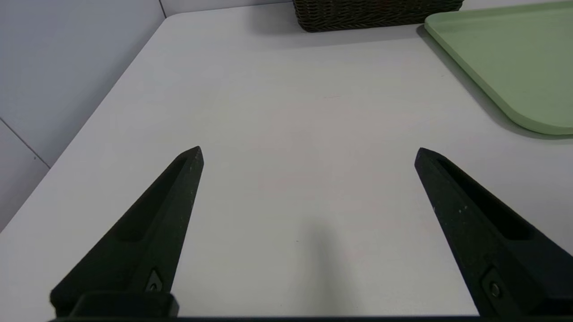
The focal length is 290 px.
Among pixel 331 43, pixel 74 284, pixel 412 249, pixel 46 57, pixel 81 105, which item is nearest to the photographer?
pixel 74 284

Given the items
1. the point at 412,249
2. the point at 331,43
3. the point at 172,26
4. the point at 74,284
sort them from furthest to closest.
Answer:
1. the point at 172,26
2. the point at 331,43
3. the point at 412,249
4. the point at 74,284

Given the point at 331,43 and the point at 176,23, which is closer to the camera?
the point at 331,43

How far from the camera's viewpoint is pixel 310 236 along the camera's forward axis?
0.654 feet

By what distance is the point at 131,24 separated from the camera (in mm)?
464

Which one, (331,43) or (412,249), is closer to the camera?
(412,249)

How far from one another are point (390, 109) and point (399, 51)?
13.1 centimetres

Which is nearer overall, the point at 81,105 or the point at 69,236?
the point at 69,236

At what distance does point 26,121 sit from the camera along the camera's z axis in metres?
0.279

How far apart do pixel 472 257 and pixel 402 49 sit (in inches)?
14.00

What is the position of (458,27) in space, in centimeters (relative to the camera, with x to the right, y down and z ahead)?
(24.2, -19.0, 40.1)

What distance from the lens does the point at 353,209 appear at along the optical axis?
0.211 meters

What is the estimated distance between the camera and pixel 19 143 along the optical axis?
27.0cm

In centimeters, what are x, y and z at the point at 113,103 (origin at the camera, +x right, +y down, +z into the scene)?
(-21.2, -7.2, 35.2)

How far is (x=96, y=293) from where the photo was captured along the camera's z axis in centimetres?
5.9

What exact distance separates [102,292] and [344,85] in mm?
313

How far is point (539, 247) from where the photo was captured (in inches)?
2.81

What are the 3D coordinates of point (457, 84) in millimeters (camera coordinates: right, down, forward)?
(186, -85, 310)

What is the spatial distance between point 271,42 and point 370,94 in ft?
0.644

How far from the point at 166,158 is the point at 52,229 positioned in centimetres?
10.3

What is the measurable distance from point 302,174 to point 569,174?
0.655 feet

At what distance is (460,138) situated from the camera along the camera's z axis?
0.825 ft

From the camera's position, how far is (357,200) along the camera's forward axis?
0.217 metres
